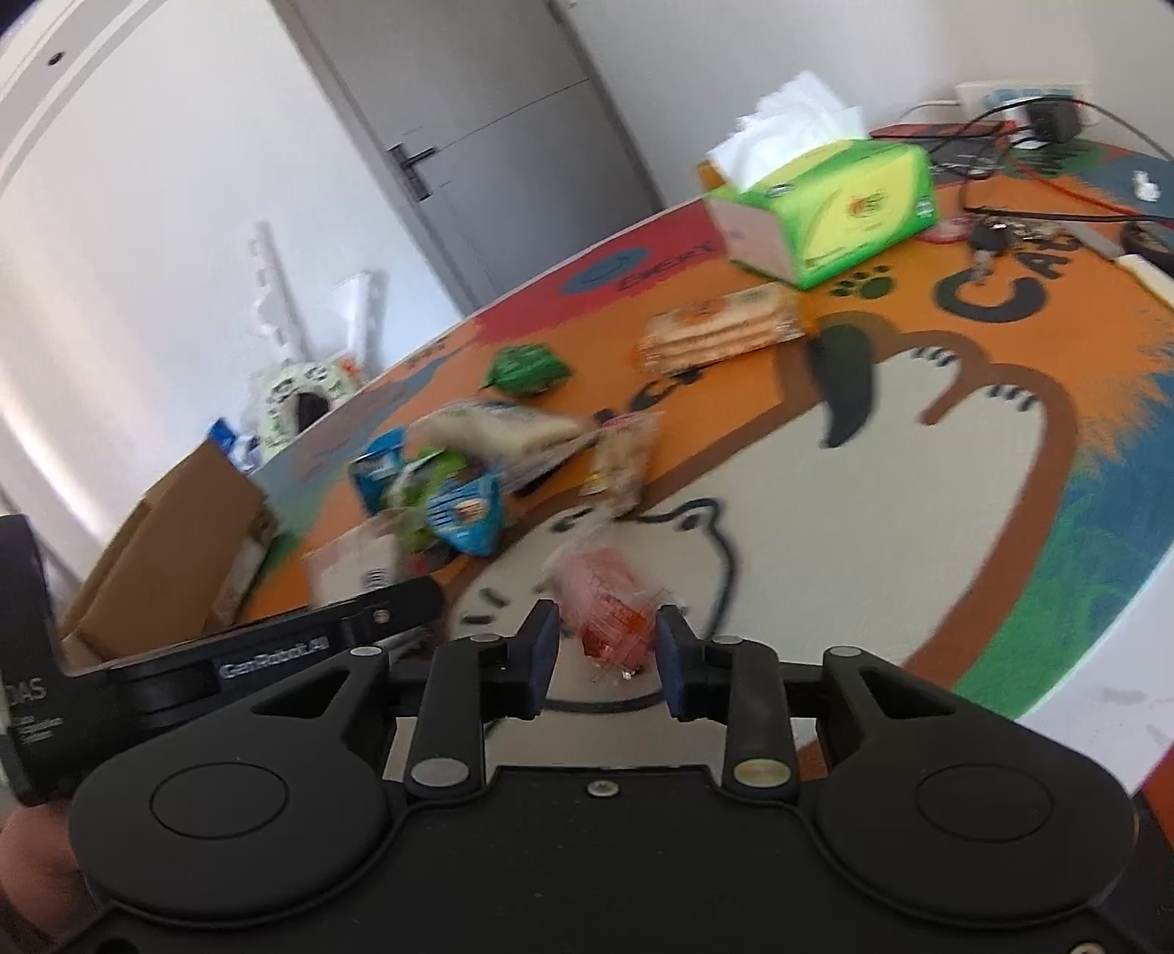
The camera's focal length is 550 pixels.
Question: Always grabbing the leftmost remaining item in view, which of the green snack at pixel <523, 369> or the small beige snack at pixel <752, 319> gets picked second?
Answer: the small beige snack

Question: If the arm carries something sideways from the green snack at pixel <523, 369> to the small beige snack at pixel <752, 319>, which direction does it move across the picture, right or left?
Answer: right

